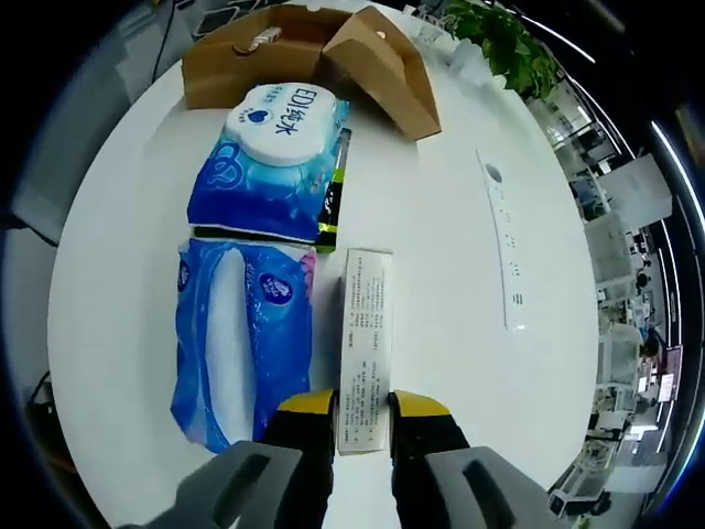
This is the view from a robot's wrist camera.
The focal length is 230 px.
Check whether the width of the box at (364, 413) is under 4 centimeters.
yes

What is the distance between the camera and the box at (364, 413) in cm? Leave out the unit.
10.3

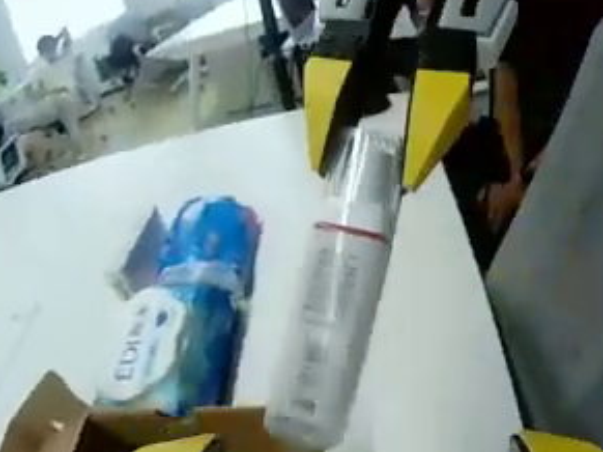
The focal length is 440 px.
Check whether the width of the bottle is under 4 centimeters.
yes

What is the distance between the camera and the bottle in cm? Leave out the unit.
14.9

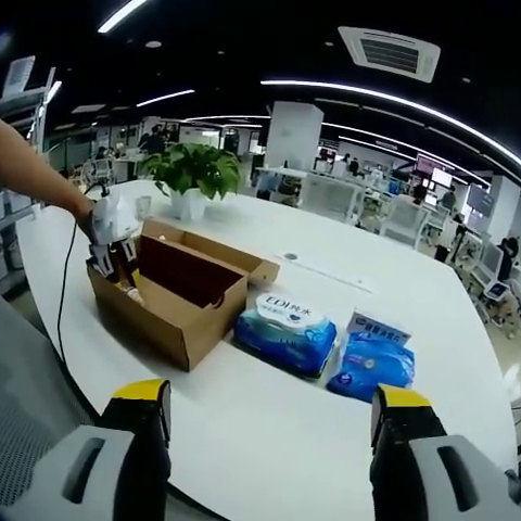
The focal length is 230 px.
Check whether the width of the wet wipes pack at (290, 333) is under 10 centimeters.
no

What is the distance between the camera and the brown cardboard shoe box in cm? Leave out the unit.
42.7

